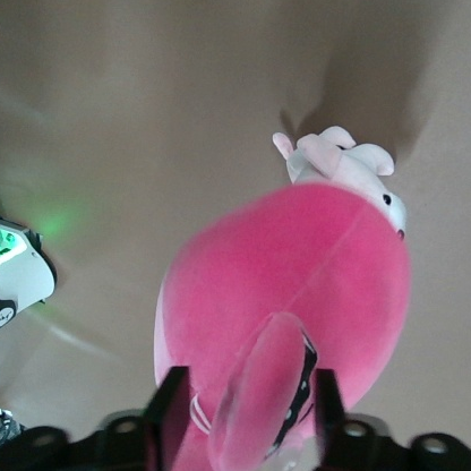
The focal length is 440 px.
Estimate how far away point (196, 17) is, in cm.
48.4
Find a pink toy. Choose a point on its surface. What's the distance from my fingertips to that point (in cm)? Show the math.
Where the fingertips would meet: at (250, 410), depth: about 16.4 cm
Pink toy: at (291, 288), depth: about 17.5 cm
Ahead = object depth - fingertip depth = 17.5 - 16.4 = 1.1 cm
Right of the fingertips: about 1.6 cm
Down from the fingertips: about -4.5 cm
Distance = sqrt(ahead^2 + right^2 + down^2) = sqrt(1.1^2 + 1.6^2 + (-4.5)^2) = 4.9 cm
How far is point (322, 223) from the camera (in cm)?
19.7
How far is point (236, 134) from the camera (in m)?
0.55
